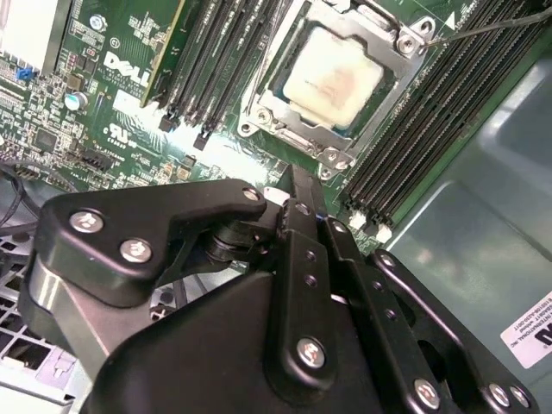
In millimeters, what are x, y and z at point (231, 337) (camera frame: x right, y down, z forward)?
(-9, 27, 68)

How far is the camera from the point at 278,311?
74 mm

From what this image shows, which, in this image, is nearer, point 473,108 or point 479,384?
point 479,384

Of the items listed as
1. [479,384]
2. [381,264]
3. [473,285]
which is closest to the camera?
[479,384]

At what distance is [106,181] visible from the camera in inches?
8.62

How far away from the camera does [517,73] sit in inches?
7.33

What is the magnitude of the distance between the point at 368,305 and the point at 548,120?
15.1 cm

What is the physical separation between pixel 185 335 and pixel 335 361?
0.029m

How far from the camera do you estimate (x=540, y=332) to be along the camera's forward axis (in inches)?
4.87

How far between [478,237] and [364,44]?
0.113 meters

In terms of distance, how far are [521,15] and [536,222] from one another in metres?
0.108

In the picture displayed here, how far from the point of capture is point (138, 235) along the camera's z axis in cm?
7.6

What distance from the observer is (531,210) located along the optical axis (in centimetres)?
14.9

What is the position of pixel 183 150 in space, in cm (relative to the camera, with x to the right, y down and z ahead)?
(-5.6, -3.3, 20.9)

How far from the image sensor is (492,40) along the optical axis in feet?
0.584

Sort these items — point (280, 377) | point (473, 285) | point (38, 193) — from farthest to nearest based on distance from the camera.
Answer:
1. point (38, 193)
2. point (473, 285)
3. point (280, 377)

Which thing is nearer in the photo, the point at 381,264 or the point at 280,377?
the point at 280,377

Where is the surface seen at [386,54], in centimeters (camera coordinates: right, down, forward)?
(5.8, -7.8, 17.6)

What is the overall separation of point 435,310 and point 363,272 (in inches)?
1.10

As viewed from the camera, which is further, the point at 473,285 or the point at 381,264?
the point at 473,285

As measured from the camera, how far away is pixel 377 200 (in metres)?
0.219

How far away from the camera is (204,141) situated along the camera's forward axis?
0.674ft

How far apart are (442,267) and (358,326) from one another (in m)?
0.114
